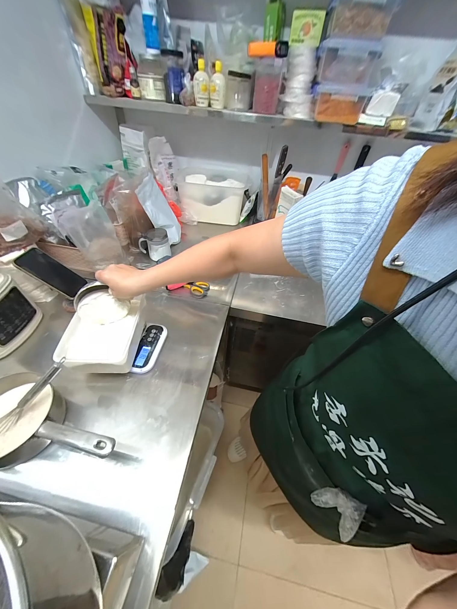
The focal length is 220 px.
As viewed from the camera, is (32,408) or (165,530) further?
(32,408)

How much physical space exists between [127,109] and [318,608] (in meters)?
2.10

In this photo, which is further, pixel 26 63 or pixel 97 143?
pixel 97 143

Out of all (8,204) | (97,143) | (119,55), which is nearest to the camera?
(8,204)

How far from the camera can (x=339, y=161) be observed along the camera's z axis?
39.62 inches

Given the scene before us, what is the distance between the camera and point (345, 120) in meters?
0.74

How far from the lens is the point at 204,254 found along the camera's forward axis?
0.40 m

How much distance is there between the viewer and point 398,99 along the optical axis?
689 millimetres

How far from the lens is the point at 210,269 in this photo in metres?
0.41

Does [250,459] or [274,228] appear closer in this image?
[274,228]

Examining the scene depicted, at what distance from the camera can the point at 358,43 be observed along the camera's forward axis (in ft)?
2.00

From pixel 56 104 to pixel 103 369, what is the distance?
46.07 inches

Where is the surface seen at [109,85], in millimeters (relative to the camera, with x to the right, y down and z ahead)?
(-438, -807, 796)

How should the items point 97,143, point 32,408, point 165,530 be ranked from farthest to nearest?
1. point 97,143
2. point 32,408
3. point 165,530

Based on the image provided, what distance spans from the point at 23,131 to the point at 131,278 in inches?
51.81

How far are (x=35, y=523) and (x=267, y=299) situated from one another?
2.308 feet

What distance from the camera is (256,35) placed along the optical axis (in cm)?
69.8

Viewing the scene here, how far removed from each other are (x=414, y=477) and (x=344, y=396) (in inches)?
3.45

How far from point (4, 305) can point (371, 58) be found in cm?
119.2

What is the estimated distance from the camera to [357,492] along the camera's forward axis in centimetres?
33.2

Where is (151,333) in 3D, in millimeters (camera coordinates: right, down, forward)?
(-216, 82, 611)

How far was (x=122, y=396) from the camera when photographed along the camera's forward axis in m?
0.51

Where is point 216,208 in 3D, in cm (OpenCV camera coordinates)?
(-5.8, -48.0, 108.0)
